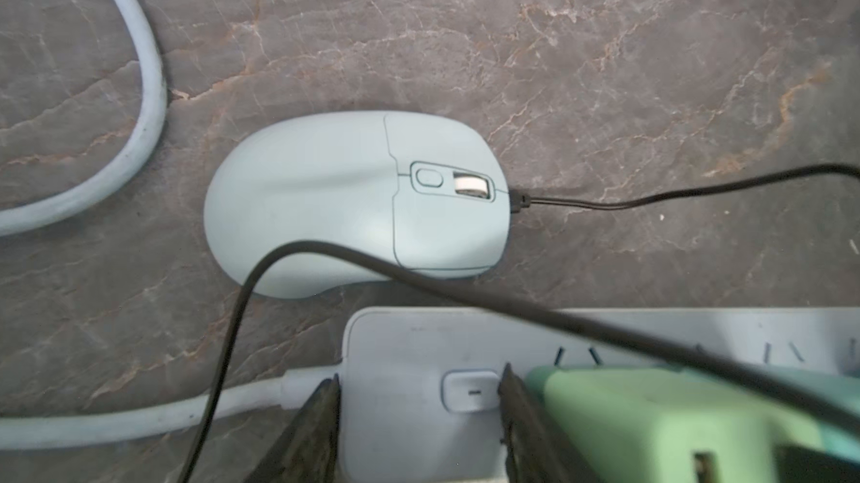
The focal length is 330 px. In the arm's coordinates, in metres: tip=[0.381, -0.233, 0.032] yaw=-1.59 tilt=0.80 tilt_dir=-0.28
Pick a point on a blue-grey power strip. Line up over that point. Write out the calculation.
Blue-grey power strip: at (399, 416)
Where the gripper would land: (419, 390)
Gap right in the picture ≈ -0.007 m
Gap up in the picture ≈ -0.004 m
Picture right, in the arm's axes = (cos(yaw), sin(yaw)) = (cos(-1.59), sin(-1.59)) = (-0.019, -1.000)
Picture up, in the arm's axes = (-sin(yaw), cos(yaw)) = (1.000, -0.019)
Move = gap right × picture right + gap up × picture up = -0.007 × (-0.019, -1.000) + (-0.004) × (1.000, -0.019) = (-0.004, 0.007) m
New position = tip + move = (0.381, -0.233) + (-0.004, 0.007) = (0.377, -0.226) m
Length of the move = √((-0.004)² + 0.007²) = 0.008 m
Lined up to begin with (within 0.02 m)? 0.008 < 0.02, so yes
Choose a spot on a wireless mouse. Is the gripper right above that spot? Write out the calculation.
Wireless mouse: at (353, 200)
Where the gripper would land: (419, 390)
Gap right in the picture ≈ -0.022 m
Gap up in the picture ≈ 0.051 m
Picture right, in the arm's axes = (cos(yaw), sin(yaw)) = (cos(-1.59), sin(-1.59)) = (-0.019, -1.000)
Picture up, in the arm's axes = (-sin(yaw), cos(yaw)) = (1.000, -0.019)
Move = gap right × picture right + gap up × picture up = -0.022 × (-0.019, -1.000) + 0.051 × (1.000, -0.019) = (0.051, 0.021) m
New position = tip + move = (0.381, -0.233) + (0.051, 0.021) = (0.432, -0.212) m
Length of the move = √(0.051² + 0.021²) = 0.055 m
Lined up (within 0.02 m)? 0.055 ≥ 0.02, so no
